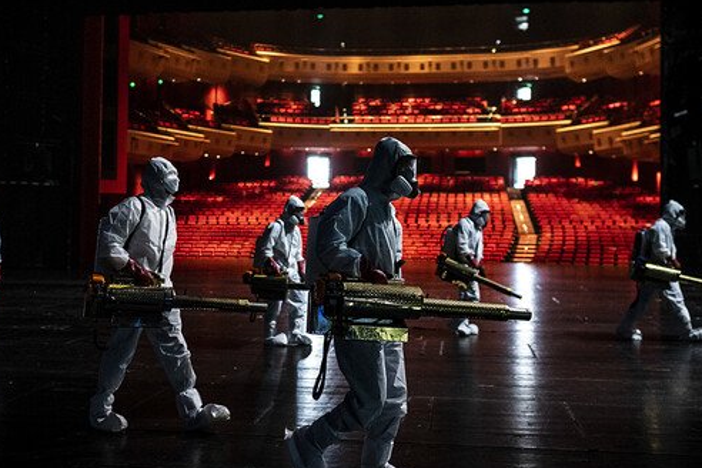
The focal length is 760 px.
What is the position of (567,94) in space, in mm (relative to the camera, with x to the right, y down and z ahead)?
(11397, -7331, 39557)

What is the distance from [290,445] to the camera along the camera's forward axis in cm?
351

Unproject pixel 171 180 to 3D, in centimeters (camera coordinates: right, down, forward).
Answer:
(-107, -32, 454)

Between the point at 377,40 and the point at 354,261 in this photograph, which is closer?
the point at 354,261

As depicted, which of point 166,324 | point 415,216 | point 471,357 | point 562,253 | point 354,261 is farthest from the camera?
point 415,216

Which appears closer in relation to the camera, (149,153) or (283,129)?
(149,153)

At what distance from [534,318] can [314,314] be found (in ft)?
22.0

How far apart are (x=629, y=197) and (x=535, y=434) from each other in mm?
28253

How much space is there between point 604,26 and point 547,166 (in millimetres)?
7444

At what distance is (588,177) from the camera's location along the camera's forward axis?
3675cm

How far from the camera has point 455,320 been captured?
8.84 metres

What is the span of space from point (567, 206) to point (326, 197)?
1103 cm

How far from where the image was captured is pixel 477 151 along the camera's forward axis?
40.0 meters

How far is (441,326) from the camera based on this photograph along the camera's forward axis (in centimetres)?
946

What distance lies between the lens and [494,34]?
132ft

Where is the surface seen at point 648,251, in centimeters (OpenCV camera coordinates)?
(317, 19, 803)

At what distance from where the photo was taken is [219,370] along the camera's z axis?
642cm

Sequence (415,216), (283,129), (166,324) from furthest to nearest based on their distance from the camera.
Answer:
(283,129)
(415,216)
(166,324)

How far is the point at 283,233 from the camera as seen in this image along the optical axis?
26.4ft

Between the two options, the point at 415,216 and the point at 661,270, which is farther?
the point at 415,216

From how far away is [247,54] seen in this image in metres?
36.8

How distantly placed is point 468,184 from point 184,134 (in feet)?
44.6

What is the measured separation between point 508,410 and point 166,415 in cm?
222
